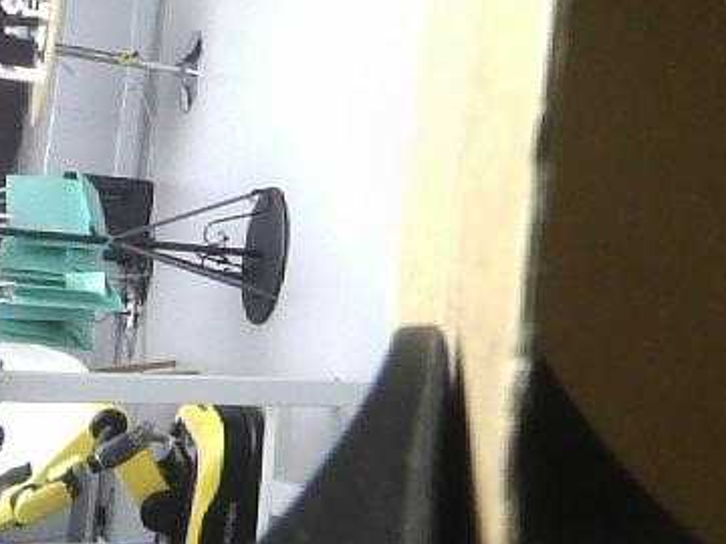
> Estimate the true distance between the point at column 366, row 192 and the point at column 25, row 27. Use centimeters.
214.7
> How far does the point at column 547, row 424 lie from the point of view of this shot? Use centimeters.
9.3
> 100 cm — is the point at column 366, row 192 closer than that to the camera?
No.
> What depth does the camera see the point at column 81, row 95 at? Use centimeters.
414.3
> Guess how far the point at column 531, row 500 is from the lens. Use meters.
0.082
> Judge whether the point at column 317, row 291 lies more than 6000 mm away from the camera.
No.
